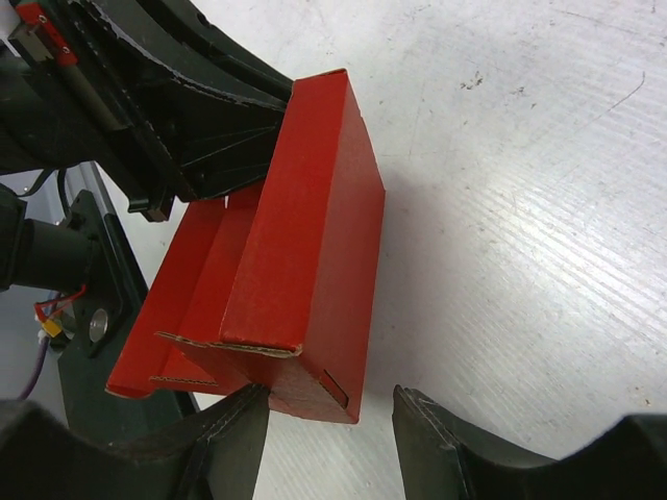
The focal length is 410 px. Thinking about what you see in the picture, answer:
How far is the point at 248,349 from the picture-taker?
0.107 metres

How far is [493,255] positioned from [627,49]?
0.104m

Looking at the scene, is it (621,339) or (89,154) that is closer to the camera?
(621,339)

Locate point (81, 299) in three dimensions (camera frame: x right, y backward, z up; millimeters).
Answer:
(-243, -396, -50)

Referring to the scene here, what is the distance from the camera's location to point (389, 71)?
0.821 ft

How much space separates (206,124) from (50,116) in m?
0.063

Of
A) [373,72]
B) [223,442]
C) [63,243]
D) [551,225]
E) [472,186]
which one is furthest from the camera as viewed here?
[63,243]

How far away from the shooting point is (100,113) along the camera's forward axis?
16.0cm

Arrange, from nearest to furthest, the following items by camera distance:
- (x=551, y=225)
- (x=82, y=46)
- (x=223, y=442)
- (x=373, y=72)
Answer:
(x=223, y=442), (x=82, y=46), (x=551, y=225), (x=373, y=72)

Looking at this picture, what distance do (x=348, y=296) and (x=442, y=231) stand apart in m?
0.076

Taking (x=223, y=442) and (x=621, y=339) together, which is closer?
(x=223, y=442)

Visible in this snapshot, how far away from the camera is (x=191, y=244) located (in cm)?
22.4

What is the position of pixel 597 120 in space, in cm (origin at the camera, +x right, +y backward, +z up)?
(11.4, -17.4, 5.5)

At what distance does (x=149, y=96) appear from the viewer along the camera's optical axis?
0.163m

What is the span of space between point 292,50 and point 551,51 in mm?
191

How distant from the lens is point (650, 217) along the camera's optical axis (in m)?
0.154

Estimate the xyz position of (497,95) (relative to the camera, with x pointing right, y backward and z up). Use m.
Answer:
(0.083, -0.204, 0.077)

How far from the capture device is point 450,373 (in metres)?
0.183

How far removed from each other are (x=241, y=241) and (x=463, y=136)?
0.128m

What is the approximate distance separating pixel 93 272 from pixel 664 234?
1.411ft

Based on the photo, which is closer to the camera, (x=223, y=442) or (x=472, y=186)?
(x=223, y=442)

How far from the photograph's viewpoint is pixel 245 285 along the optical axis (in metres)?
0.118

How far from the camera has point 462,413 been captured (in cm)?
17.5
